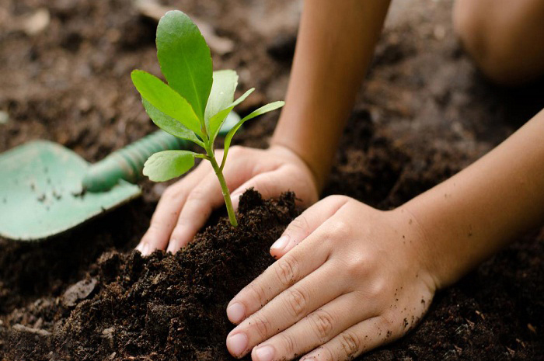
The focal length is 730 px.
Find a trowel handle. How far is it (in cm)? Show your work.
Position in the image: (128, 161)
Endpoints: (83, 186), (176, 137)
Apparent size = sqrt((176 - 83)**2 + (186 - 137)**2) = 105 px
True size ~ 8.1 cm
Distance = focal length * true size / apparent size = 730 * 8.1 / 105 = 56.3 cm
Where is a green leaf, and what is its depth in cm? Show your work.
Position in the image: (185, 59)
Endpoints: (169, 11), (203, 124)
Apparent size = sqrt((203 - 169)**2 + (124 - 11)**2) = 118 px
True size ~ 6.3 cm
Distance = focal length * true size / apparent size = 730 * 6.3 / 118 = 39.0 cm
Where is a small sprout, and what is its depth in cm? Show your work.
Position in the image: (190, 101)
Endpoints: (175, 11), (232, 225)
Apparent size = sqrt((232 - 175)**2 + (225 - 11)**2) = 221 px
True size ~ 12.0 cm
Distance = focal length * true size / apparent size = 730 * 12.0 / 221 = 39.6 cm
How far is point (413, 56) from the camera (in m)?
0.759
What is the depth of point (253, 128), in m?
0.672
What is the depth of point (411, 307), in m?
0.454
